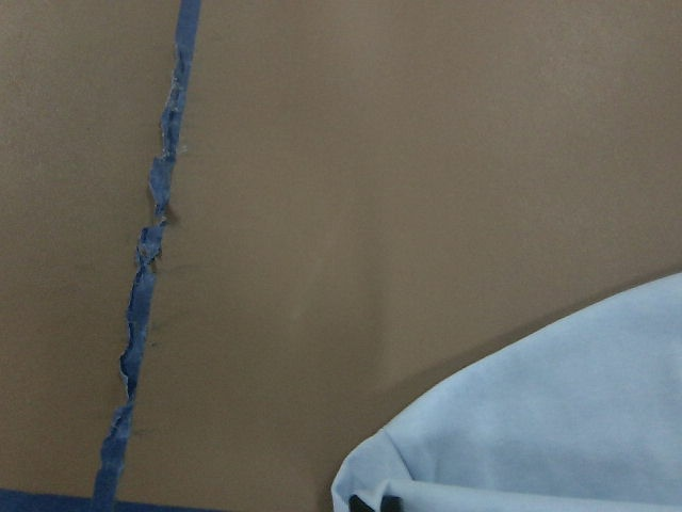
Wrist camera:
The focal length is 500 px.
Please report the distance between the lens and the surface at <179, 431>. Roughly is fine.
Roughly 20 centimetres

distance from the surface at <179, 431> to the surface at <53, 488>? Roughly is fine.
Roughly 5 centimetres

How far do you reckon the surface at <281, 328> is from the surface at <92, 277>? Roughly is fine.
Roughly 8 centimetres

If I drew a straight line from the surface at <41, 227> to the surface at <238, 232>, how long would it be? Roughly is fine.
Roughly 9 centimetres

Less than 8.9 centimetres between the lens and the surface at <238, 232>?
Nope

